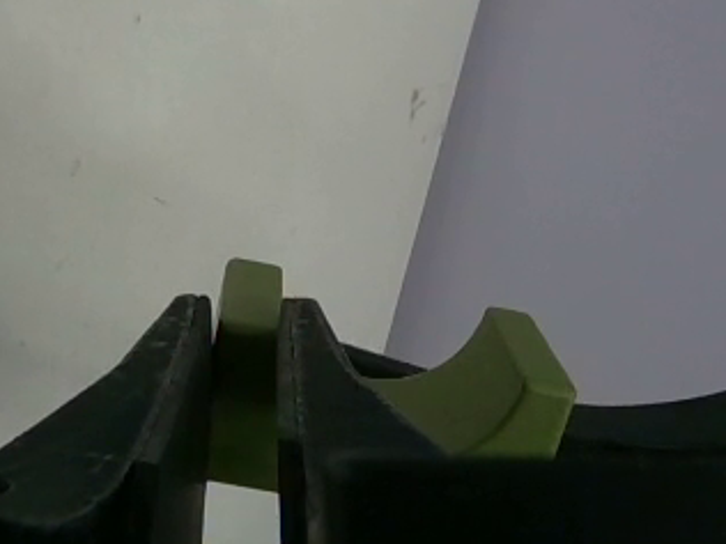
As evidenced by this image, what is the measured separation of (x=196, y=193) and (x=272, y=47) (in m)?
0.092

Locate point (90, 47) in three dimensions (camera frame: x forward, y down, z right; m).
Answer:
(0.320, -0.083, -0.101)

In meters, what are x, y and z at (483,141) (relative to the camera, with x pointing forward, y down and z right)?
(0.793, -0.116, 0.104)

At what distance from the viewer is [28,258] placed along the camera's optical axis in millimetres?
314

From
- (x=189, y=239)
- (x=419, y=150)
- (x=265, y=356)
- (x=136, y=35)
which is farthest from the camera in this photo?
(x=419, y=150)

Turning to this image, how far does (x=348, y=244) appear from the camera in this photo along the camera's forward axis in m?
0.621

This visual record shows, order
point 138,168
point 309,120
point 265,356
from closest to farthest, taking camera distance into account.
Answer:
point 265,356 < point 138,168 < point 309,120

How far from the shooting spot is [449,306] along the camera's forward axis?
30.32 inches

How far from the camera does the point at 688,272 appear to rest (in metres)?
0.738

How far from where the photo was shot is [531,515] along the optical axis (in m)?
0.034

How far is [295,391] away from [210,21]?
1.038 ft

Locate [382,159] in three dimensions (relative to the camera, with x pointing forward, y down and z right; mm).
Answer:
(645, -81, 13)

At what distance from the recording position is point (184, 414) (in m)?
0.111

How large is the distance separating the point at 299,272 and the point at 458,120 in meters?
0.310

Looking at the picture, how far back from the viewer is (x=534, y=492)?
0.117 ft

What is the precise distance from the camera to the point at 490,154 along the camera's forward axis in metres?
0.790

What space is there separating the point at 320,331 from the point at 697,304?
25.76 inches

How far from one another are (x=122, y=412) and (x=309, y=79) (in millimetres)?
415

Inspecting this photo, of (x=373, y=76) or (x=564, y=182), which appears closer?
(x=373, y=76)

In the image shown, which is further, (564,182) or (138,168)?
(564,182)

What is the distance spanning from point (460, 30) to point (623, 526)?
762mm

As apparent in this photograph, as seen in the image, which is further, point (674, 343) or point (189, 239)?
point (674, 343)

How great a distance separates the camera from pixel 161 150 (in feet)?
1.244
